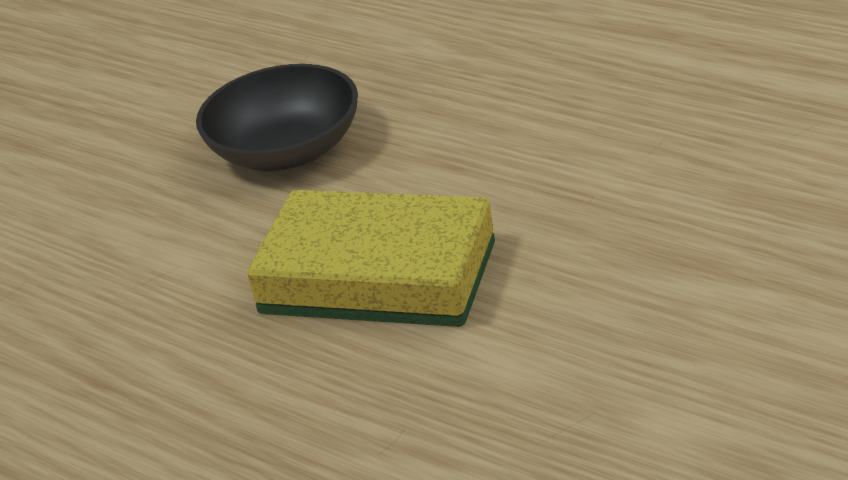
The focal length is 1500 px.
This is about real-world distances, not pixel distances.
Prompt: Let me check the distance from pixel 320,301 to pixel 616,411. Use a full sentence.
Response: The estimated distance from pixel 616,411 to pixel 320,301 is 15.5 centimeters.

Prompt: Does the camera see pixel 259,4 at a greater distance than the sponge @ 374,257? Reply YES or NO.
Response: YES

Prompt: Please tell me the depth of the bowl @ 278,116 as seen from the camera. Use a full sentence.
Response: The range from the camera to the bowl @ 278,116 is 86.2 centimeters.

